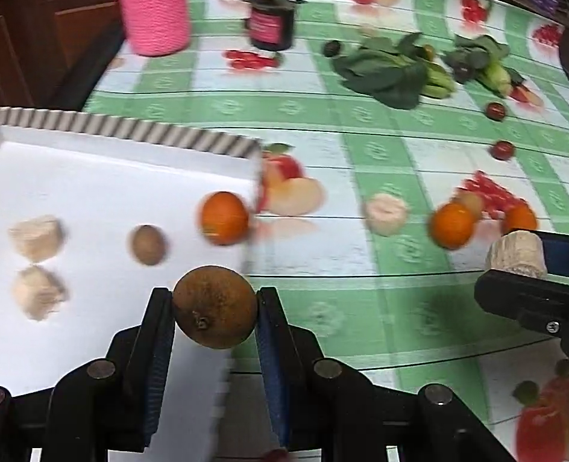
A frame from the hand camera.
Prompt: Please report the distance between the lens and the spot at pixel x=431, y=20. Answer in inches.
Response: 19.5

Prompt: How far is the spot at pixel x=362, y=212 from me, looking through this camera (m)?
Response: 0.259

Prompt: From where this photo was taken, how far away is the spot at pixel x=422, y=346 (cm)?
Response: 20.1

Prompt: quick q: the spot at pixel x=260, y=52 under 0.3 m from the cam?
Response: no

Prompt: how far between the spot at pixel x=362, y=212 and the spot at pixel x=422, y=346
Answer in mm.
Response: 103

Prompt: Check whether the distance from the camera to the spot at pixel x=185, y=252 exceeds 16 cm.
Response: yes

